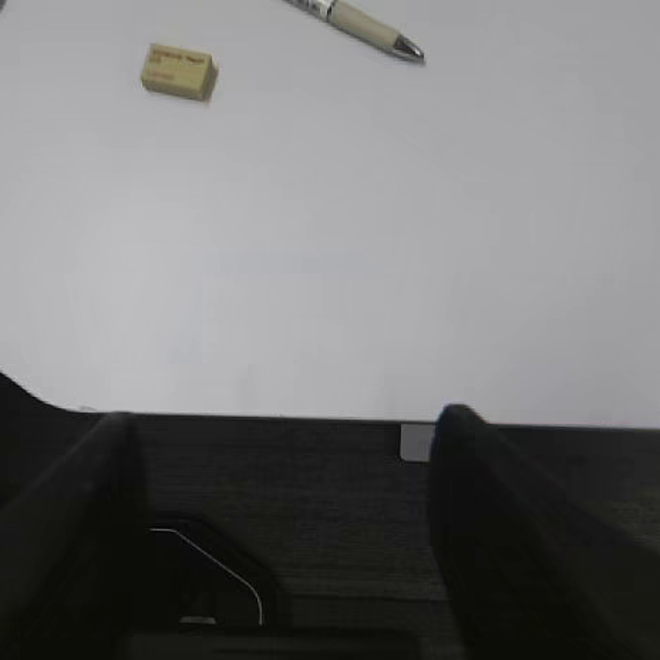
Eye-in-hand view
Prompt: Horizontal and vertical move so the jaws point at the pen located at [396, 46]? Roughly is fine. Spell it out.
Response: Sixty millimetres to the right, then fifty millimetres up

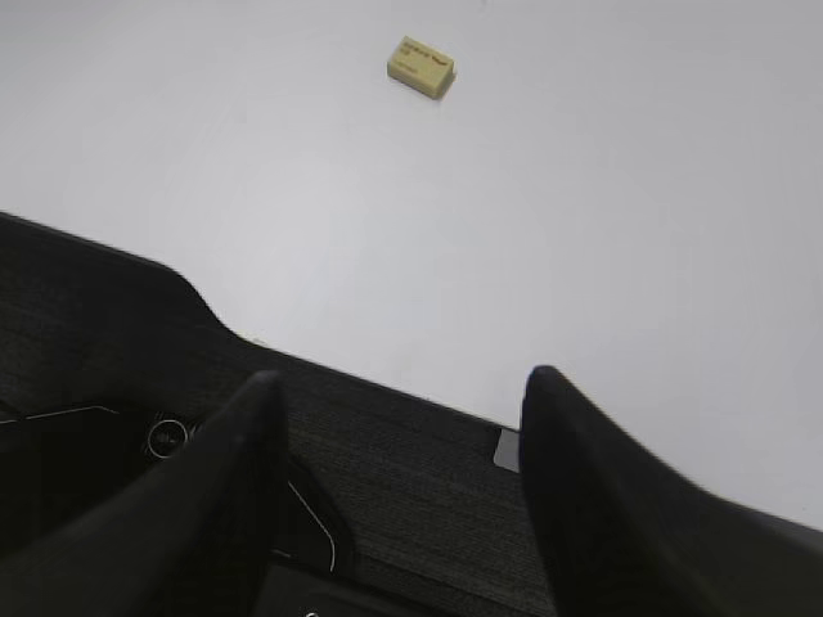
Prompt: Horizontal and vertical move so the jaws point at the eraser? Roughly is fine. Spell it out.
Response: Eleven millimetres to the right, then thirty-nine millimetres up

